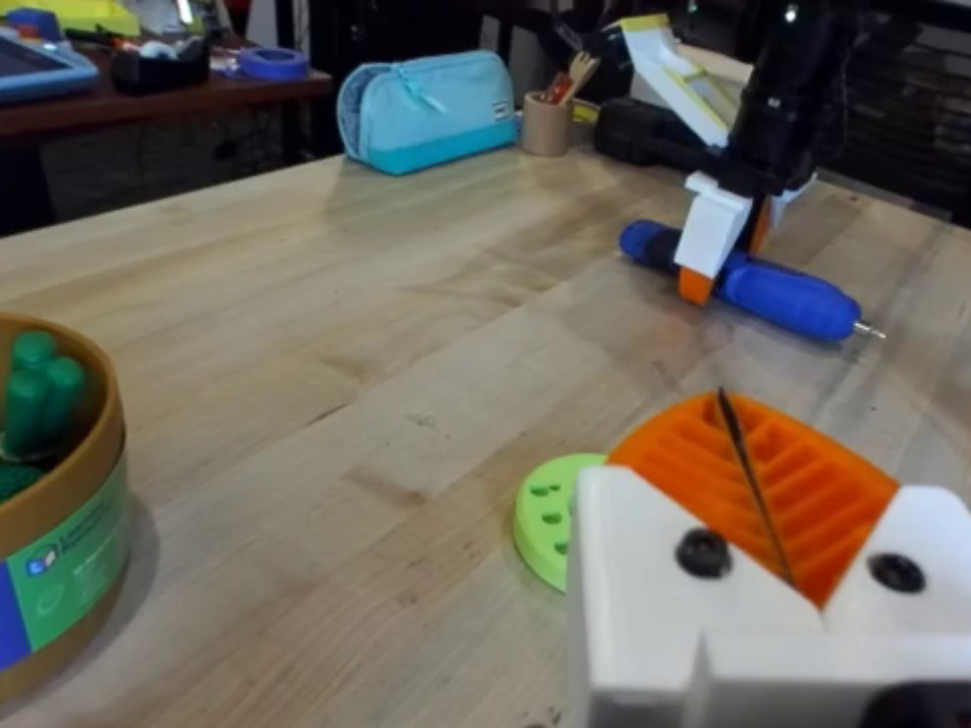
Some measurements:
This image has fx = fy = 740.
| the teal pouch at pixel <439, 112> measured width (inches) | 3.9 |
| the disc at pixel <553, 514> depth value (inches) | 13.9 |
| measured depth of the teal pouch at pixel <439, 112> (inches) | 28.2 |
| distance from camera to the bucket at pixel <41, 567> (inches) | 9.7 |
